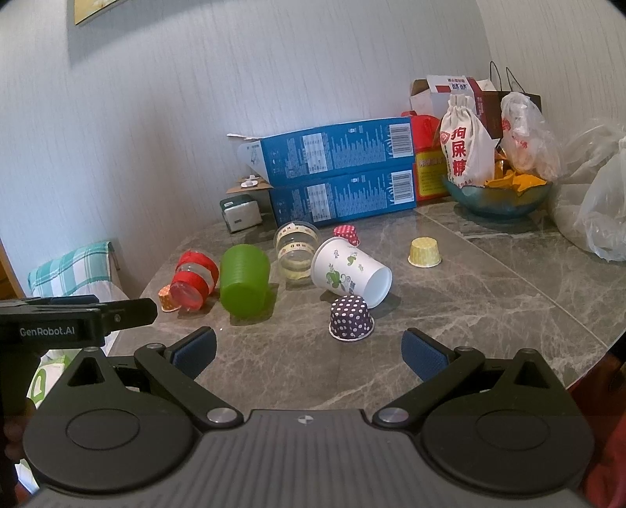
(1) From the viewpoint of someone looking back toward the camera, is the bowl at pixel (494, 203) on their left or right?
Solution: left
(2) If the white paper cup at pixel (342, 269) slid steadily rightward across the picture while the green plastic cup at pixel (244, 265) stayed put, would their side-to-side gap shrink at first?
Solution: no
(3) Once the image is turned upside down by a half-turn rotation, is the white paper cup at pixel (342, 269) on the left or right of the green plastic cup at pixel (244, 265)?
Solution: left
